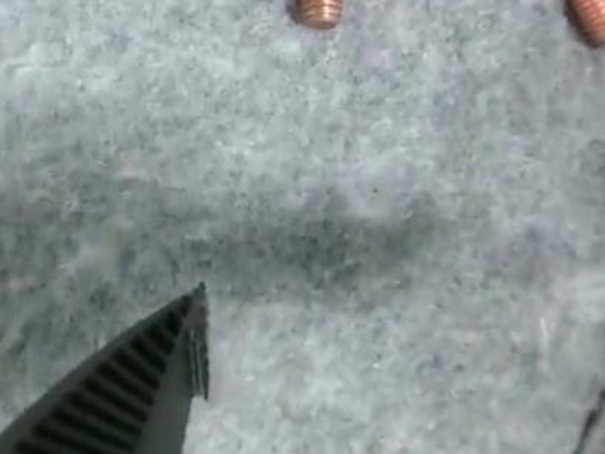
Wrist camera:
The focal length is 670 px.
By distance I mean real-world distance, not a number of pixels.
What's the length of the vector from the point at (x=74, y=216) to the point at (x=108, y=138)? No need to be exact.
Around 18 millimetres, point to point.
How far is the point at (x=503, y=224) from where the picture was taken? No need to be exact.
It's roughly 156 millimetres from the lens.
what depth is the point at (x=394, y=324) at
No need to be exact.
Around 150 millimetres.
Straight-line distance, the point at (x=394, y=324) to the point at (x=503, y=224)? No need to be exact.
Approximately 34 millimetres.
At what distance from the camera does the point at (x=43, y=96) appear? No need to be exact.
Close to 140 millimetres.
How far from the camera would you say the point at (x=108, y=138) is? No need to be exact.
Depth: 142 millimetres.
